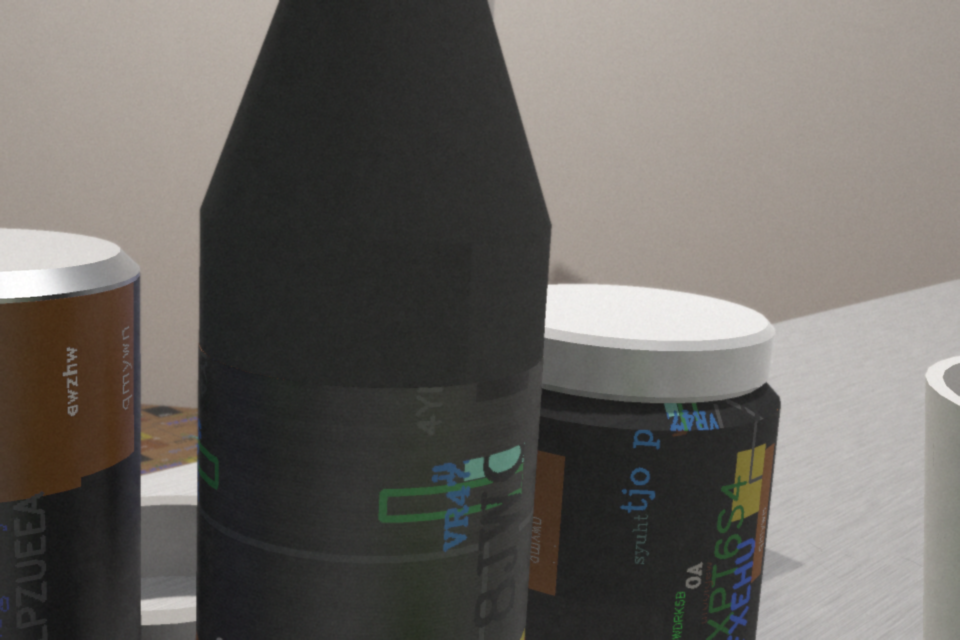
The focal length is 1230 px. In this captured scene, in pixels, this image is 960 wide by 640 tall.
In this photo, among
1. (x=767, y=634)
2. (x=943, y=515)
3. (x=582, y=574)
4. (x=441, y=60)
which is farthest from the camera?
(x=767, y=634)

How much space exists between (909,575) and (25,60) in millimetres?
3179

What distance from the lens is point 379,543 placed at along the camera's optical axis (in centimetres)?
19.2

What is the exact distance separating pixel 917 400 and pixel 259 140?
0.547 metres

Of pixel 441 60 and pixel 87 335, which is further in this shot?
pixel 87 335

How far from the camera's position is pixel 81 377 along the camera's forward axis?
23.6cm

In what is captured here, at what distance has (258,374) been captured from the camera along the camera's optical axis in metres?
0.191

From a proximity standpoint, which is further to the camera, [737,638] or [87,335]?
[737,638]

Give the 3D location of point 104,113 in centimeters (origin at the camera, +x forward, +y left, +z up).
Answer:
(321.3, 98.4, 54.1)

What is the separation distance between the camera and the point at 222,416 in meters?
0.198

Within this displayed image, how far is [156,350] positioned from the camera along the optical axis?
10.924ft

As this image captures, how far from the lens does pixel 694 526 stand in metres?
0.288

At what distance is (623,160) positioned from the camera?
3.116 m

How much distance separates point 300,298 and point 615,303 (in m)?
0.152

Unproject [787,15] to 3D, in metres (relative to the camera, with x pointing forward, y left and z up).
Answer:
(3.011, -0.755, 0.748)

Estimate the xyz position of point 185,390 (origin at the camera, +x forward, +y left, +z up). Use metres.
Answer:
(3.345, 0.804, -0.192)

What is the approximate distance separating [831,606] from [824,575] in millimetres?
25

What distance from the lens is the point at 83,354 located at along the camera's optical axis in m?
0.235

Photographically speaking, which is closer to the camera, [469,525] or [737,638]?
[469,525]

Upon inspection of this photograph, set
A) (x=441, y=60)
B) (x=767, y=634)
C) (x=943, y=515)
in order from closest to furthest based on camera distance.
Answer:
(x=441, y=60)
(x=943, y=515)
(x=767, y=634)

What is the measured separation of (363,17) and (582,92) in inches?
116.75

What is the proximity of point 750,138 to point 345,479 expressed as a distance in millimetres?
3010

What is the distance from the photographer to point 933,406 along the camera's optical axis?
223 mm
